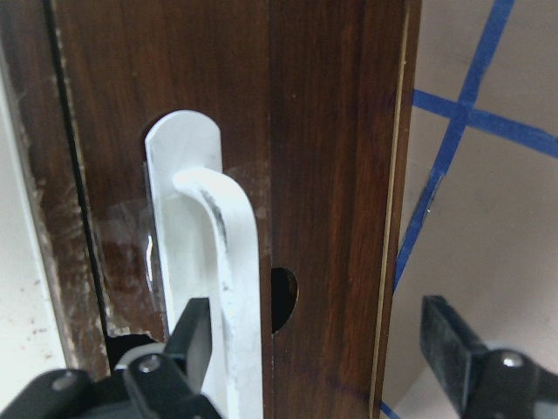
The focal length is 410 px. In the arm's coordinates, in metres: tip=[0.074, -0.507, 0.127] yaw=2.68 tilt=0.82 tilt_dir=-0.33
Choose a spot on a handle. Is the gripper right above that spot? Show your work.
Handle: at (218, 263)
Spot straight below the gripper: (466, 227)
Offset right in the image ≈ -0.009 m
Offset up in the image ≈ 0.027 m (as if seen from straight overhead; perspective puts the point's pixel below the landing spot)
Image right, in the arm's axes = (cos(yaw), sin(yaw)) = (cos(2.68), sin(2.68)) = (-0.895, 0.445)
Image up, in the arm's axes = (-sin(yaw), cos(yaw)) = (-0.445, -0.895)
Move = offset right × image right + offset up × image up = -0.009 × (-0.895, 0.445) + 0.027 × (-0.445, -0.895) = (-0.004, -0.028) m
New position = tip + move = (0.074, -0.507) + (-0.004, -0.028) = (0.070, -0.535) m
Distance to move = √((-0.004)² + (-0.028)²) = 0.028 m
Lined up (within 0.02 m)? 0.028 ≥ 0.02, so no
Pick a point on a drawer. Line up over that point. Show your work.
Drawer: at (332, 175)
Spot straight below the gripper: (466, 227)
Offset right in the image ≈ -0.042 m
Offset up in the image ≈ 0.036 m
Image right, in the arm's axes = (cos(yaw), sin(yaw)) = (cos(2.68), sin(2.68)) = (-0.895, 0.445)
Image up, in the arm's axes = (-sin(yaw), cos(yaw)) = (-0.445, -0.895)
Move = offset right × image right + offset up × image up = -0.042 × (-0.895, 0.445) + 0.036 × (-0.445, -0.895) = (0.022, -0.051) m
New position = tip + move = (0.074, -0.507) + (0.022, -0.051) = (0.096, -0.558) m
Distance to move = √(0.022² + (-0.051)²) = 0.056 m
Lined up before moving (within 0.02 m)? 0.056 ≥ 0.02, so no
